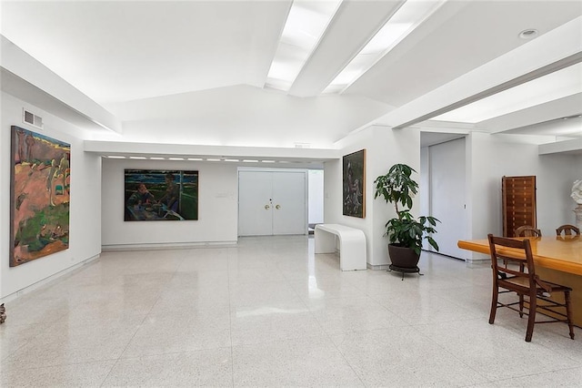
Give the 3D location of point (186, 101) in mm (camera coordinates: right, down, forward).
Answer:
(-2467, -2187, 6910)

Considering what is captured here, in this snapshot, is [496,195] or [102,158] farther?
[102,158]

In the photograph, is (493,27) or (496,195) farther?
(496,195)

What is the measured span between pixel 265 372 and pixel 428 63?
550cm

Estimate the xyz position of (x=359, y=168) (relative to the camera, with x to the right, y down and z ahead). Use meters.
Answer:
(1.41, -0.51, 5.97)

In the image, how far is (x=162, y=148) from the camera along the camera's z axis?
6.45 metres

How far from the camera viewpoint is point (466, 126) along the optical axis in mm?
5992

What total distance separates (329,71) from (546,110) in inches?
148

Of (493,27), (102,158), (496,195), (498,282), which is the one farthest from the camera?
(102,158)

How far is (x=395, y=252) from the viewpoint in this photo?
16.7ft

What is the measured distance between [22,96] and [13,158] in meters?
0.83

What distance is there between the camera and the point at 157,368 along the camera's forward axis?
237 cm

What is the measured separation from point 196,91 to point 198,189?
8.68 ft

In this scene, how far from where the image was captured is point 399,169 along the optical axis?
5.18 metres

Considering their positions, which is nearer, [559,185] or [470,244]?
[470,244]

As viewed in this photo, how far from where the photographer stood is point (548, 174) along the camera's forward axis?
6.52 metres

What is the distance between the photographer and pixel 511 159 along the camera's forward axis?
6340 millimetres

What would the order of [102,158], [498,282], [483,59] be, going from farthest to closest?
1. [102,158]
2. [483,59]
3. [498,282]

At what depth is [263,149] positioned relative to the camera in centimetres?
685

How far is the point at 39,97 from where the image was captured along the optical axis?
3.88 metres

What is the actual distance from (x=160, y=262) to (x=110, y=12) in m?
4.63

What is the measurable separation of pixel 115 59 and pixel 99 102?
6.95 ft

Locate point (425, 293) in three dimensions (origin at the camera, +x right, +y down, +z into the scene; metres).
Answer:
(1.94, 1.44, 4.21)
